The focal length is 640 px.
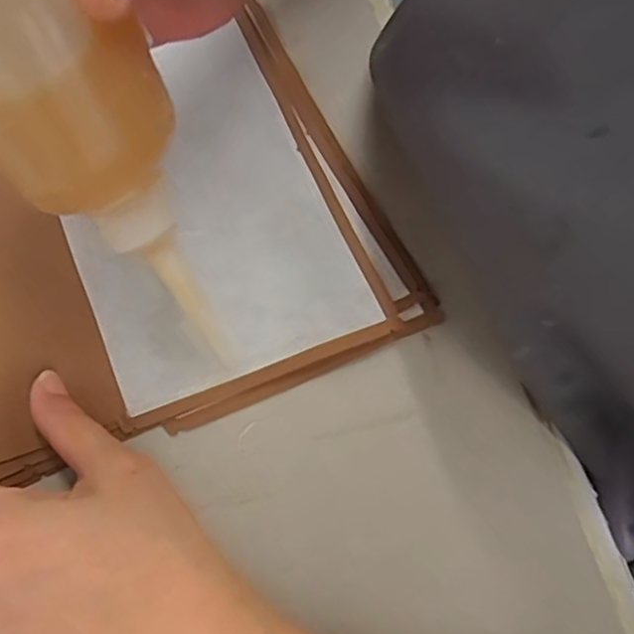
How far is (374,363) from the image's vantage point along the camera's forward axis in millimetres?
264

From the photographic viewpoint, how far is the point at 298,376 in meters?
0.257

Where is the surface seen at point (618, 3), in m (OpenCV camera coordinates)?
(0.076, -0.080, 0.185)

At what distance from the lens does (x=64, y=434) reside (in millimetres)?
218

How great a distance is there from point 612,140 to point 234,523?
17.2cm

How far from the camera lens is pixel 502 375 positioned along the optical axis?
26.6cm

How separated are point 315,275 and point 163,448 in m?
0.095

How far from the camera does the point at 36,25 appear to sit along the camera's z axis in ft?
0.526

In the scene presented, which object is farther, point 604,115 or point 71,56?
point 604,115

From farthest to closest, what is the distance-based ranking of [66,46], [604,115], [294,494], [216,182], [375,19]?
[375,19] > [216,182] > [294,494] > [604,115] > [66,46]

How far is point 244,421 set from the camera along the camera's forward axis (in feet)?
0.818

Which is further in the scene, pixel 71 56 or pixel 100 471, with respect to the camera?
pixel 100 471

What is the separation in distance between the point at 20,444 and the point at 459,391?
0.575 ft

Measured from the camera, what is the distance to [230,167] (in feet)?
0.943

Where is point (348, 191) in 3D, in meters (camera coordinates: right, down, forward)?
(0.012, -0.055, 0.295)

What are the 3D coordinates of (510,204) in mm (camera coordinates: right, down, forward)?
(55, -32, 200)

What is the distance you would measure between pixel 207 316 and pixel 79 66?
0.376ft

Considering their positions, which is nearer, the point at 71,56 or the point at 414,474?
the point at 71,56

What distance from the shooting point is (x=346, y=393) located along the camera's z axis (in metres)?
0.259

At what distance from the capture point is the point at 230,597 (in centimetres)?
18.3

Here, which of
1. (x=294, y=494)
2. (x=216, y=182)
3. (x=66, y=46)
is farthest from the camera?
(x=216, y=182)

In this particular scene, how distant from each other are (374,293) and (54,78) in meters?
0.151

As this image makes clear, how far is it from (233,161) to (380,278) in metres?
0.084
